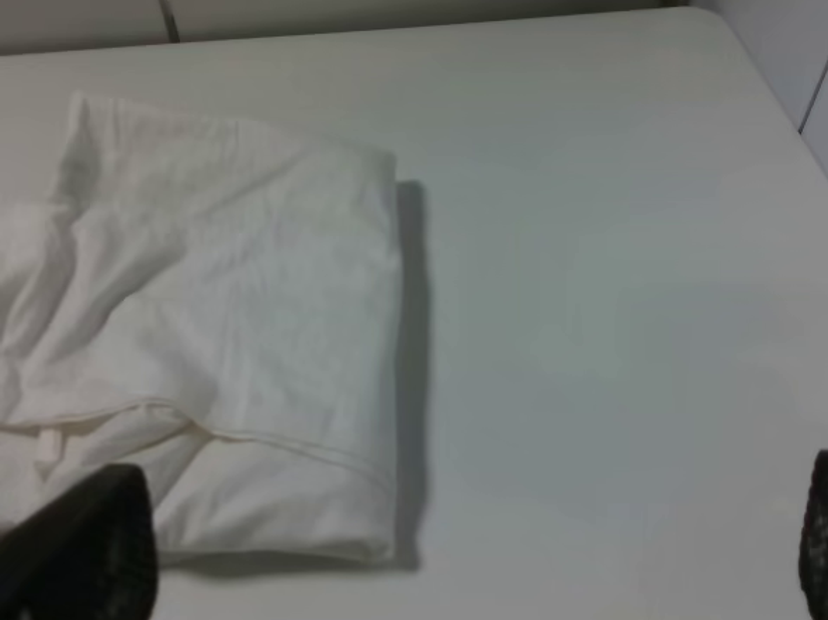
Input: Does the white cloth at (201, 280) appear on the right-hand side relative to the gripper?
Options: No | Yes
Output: No
